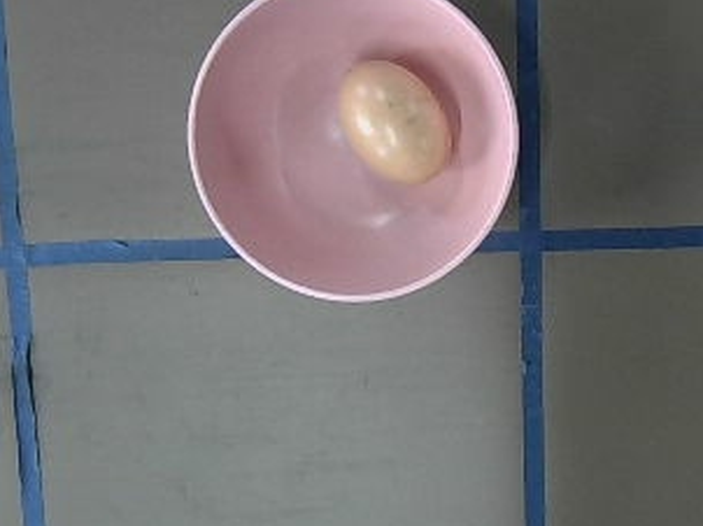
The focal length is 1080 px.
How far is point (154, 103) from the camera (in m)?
0.491
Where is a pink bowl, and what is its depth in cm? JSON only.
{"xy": [299, 212], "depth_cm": 47.8}
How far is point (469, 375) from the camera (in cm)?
50.7
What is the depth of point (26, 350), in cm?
50.5
